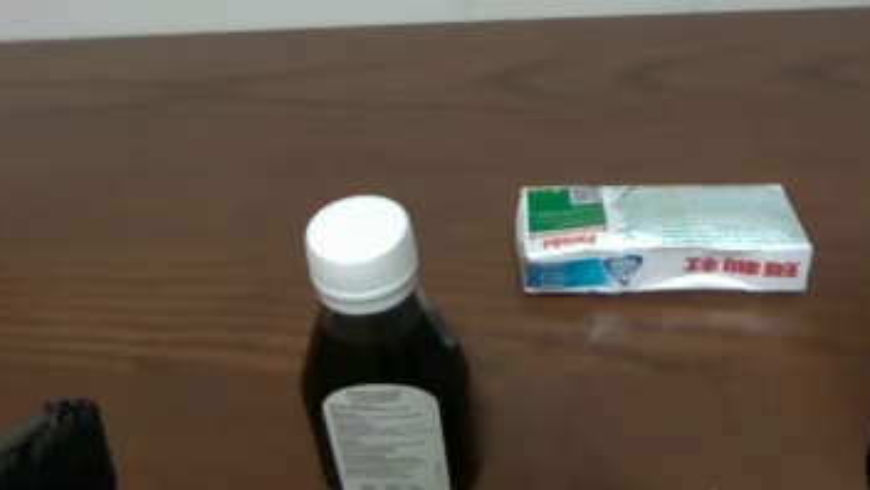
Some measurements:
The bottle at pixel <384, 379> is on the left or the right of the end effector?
Left

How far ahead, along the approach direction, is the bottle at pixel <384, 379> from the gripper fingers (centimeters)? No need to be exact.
Approximately 11 centimeters

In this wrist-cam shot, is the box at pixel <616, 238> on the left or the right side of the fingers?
Right

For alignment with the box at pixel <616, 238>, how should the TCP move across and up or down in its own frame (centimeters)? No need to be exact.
Right 6 centimeters; down 11 centimeters

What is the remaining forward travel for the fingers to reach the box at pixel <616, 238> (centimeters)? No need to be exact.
Approximately 21 centimeters

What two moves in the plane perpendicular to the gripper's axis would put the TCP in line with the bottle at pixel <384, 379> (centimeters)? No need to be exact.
Left 2 centimeters; down 9 centimeters

